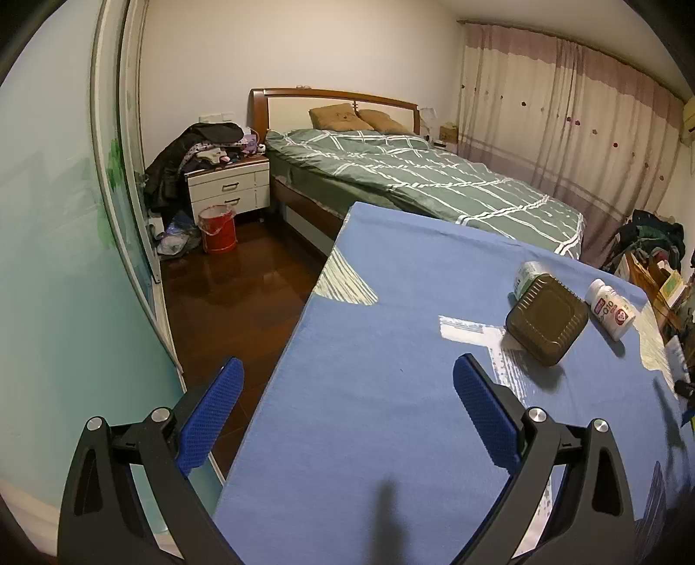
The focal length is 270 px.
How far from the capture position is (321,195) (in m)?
1.335

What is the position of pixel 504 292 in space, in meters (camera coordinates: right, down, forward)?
(0.177, 0.006, 0.259)

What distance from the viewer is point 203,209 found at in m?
1.522

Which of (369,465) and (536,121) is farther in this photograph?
(536,121)

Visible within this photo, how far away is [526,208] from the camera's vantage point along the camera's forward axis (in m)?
1.192

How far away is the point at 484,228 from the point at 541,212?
82.9 centimetres

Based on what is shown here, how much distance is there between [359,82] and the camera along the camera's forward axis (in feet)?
6.560

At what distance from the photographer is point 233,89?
147.6 centimetres

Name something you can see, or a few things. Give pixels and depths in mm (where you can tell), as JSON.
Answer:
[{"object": "brown square tin", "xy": [547, 320], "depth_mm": 177}, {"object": "white pill bottle", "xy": [610, 309]}, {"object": "red bucket", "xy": [217, 228], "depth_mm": 1476}, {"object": "green-labelled jar", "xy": [526, 274], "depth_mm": 235}, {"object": "green checked quilt", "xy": [435, 183], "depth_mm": 1238}]

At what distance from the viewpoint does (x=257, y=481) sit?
0.350 ft

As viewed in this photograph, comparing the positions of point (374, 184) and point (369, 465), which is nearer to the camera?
point (369, 465)

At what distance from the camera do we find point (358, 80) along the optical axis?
77.92 inches

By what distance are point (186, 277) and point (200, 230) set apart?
350 millimetres

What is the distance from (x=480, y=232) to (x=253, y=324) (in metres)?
1.070

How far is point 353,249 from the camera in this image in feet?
0.918

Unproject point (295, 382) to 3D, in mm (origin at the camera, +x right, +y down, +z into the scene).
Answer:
(-31, 60, 158)

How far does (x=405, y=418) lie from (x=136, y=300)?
77.6cm

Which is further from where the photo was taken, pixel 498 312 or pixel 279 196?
pixel 279 196
